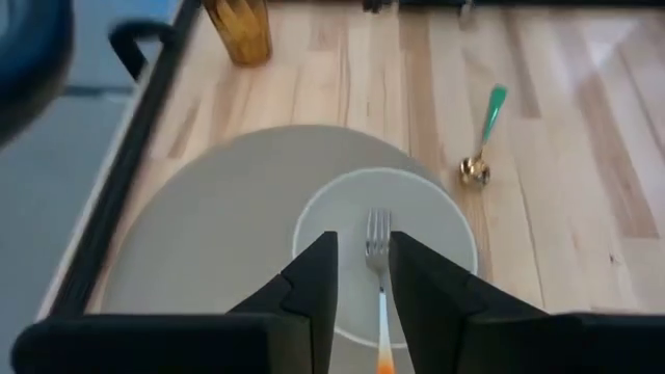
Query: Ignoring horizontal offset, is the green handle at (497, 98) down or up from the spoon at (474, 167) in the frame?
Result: up
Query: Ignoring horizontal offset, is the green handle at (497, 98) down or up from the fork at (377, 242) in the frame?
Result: up
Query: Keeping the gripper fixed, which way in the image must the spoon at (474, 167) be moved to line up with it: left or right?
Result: left
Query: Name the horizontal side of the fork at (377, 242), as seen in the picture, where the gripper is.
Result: left
